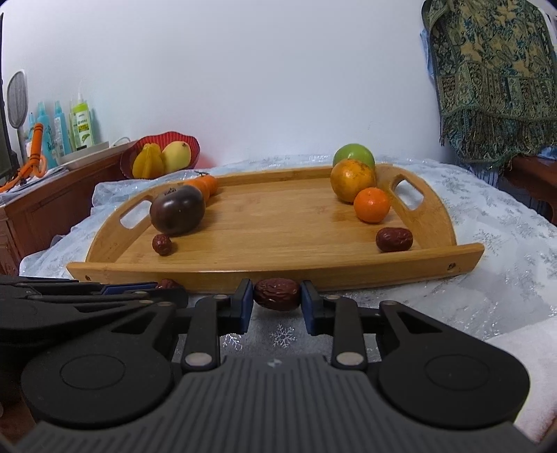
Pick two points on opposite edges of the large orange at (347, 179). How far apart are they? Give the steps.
Real size ≈ 4.8 cm
Edges: (333, 190), (367, 165)
Size in the image = √((367 - 333)² + (190 - 165)²) = 42 px
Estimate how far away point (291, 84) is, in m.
0.637
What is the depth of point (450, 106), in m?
0.529
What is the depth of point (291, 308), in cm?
13.1
